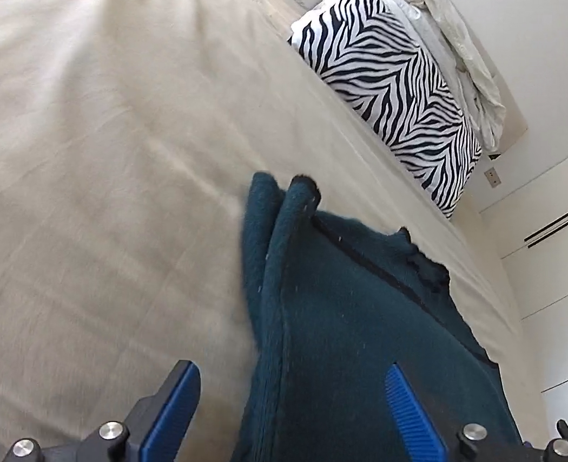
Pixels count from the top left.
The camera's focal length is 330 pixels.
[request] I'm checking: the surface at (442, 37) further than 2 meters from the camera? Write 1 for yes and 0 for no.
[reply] 0
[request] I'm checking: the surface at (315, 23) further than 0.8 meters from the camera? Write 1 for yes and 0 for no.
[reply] 0
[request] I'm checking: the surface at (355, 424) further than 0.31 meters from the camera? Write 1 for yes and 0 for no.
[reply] 0
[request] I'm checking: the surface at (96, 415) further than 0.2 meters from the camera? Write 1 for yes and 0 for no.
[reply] 0
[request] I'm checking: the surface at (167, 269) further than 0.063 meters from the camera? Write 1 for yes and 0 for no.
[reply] 1
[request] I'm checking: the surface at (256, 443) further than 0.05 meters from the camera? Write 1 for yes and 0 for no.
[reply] 1
